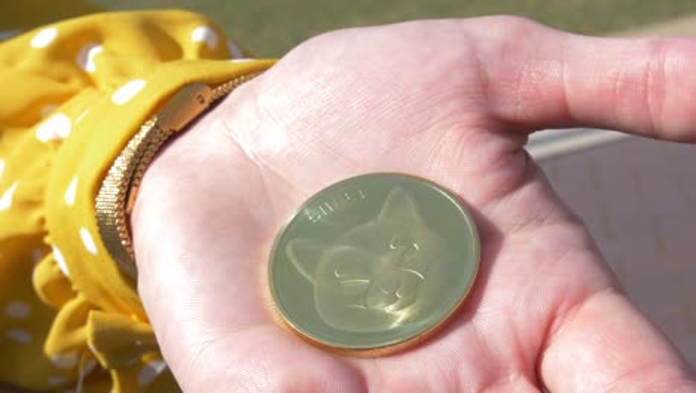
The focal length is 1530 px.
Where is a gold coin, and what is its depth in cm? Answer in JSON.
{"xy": [374, 264], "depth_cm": 28.7}
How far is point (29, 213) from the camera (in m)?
0.328
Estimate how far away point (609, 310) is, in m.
0.268
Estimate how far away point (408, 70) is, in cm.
30.5
